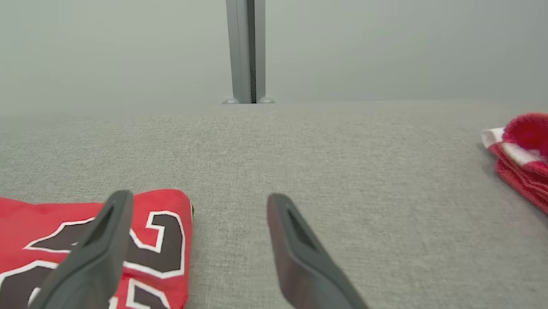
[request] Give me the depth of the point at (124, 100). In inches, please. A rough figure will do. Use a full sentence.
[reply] In camera coordinates, the point at (124, 100) has a depth of 28 in.
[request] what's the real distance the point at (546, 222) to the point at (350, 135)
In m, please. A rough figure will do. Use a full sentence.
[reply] A straight line from the point at (546, 222) to the point at (350, 135) would be 0.14 m long.
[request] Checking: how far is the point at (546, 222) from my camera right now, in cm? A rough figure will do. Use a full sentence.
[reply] Seen from the camera, the point at (546, 222) lies at a depth of 22 cm.
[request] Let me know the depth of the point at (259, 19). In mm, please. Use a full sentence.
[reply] The point at (259, 19) has a depth from the camera of 627 mm.
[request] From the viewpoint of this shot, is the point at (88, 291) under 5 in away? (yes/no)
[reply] Yes.
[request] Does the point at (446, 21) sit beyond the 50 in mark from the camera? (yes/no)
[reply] No.
